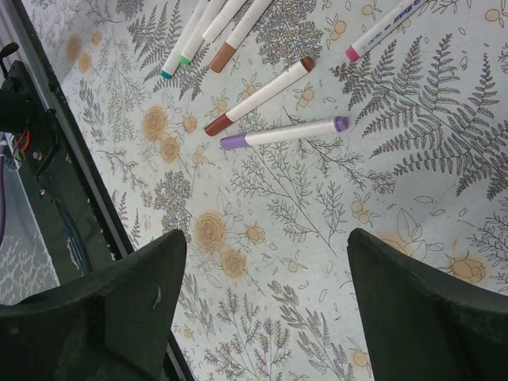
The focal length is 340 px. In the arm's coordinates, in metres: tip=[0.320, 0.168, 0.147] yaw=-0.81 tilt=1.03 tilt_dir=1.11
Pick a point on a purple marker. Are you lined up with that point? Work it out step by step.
Purple marker: pixel (331, 126)
Where the gripper would land, going straight down: (360, 226)
Offset right in the image ≈ -0.018 m
Offset up in the image ≈ 0.080 m
Image right, in the arm's axes = (cos(yaw), sin(yaw)) = (cos(-0.81), sin(-0.81)) = (0.689, -0.724)
Image up, in the arm's axes = (-sin(yaw), cos(yaw)) = (0.724, 0.689)
Move = offset right × image right + offset up × image up = -0.018 × (0.689, -0.724) + 0.080 × (0.724, 0.689) = (0.046, 0.068) m
New position = tip + move = (0.320, 0.168) + (0.046, 0.068) = (0.366, 0.236) m
Distance to move = √(0.046² + 0.068²) = 0.082 m
Lined up (within 0.02 m)? 0.082 ≥ 0.02, so no
